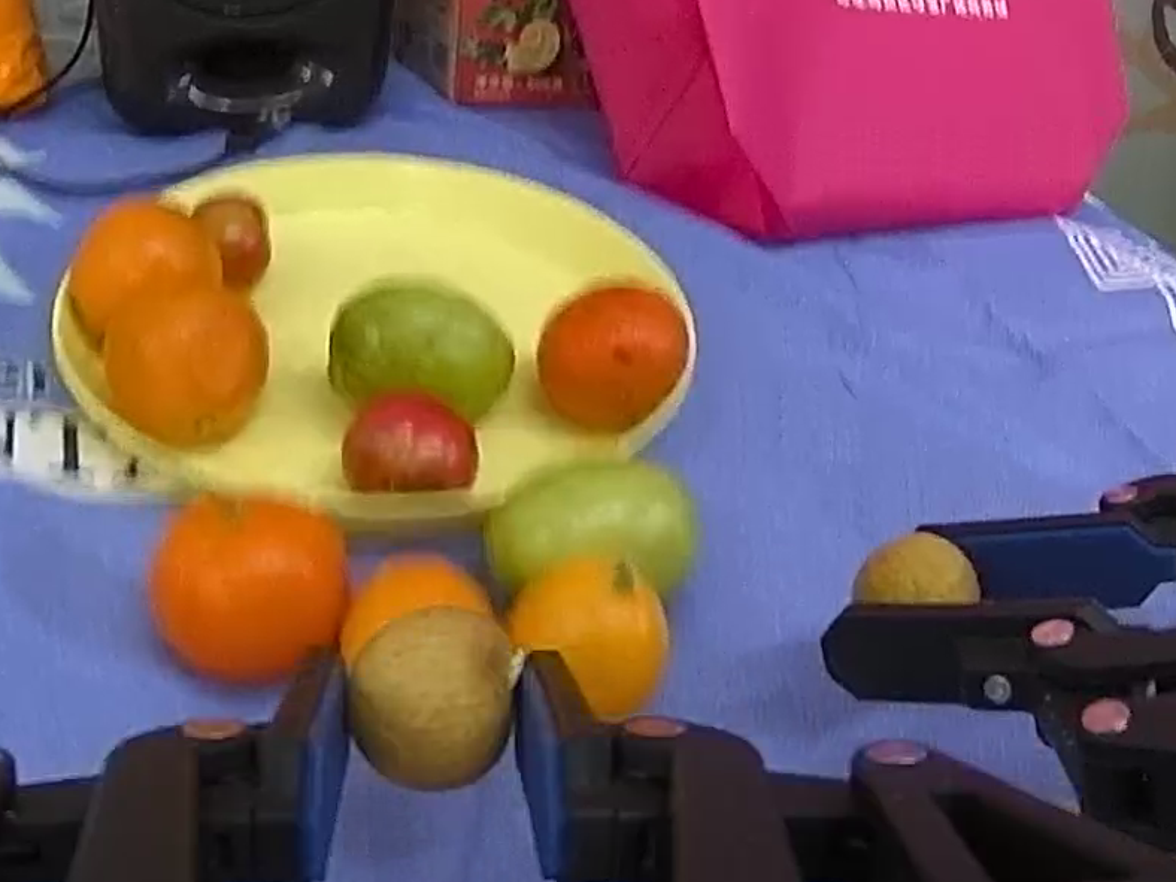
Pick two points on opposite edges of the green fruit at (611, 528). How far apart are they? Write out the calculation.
True size ≈ 4.6 cm
Edges: (484, 527), (699, 529)
Size in pixels = √((699 - 484)² + (529 - 527)²) = 215 px
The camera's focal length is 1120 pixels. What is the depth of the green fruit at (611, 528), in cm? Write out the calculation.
Distance = focal length × true size / size in pixels = 1120 × 4.6 / 215 = 24.0 cm
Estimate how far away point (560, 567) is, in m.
0.216
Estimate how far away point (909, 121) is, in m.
0.429
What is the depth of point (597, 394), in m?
0.289
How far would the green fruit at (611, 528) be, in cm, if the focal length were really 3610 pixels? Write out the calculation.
Distance = focal length × true size / size in pixels = 3610 × 4.6 / 215 = 77.2 cm
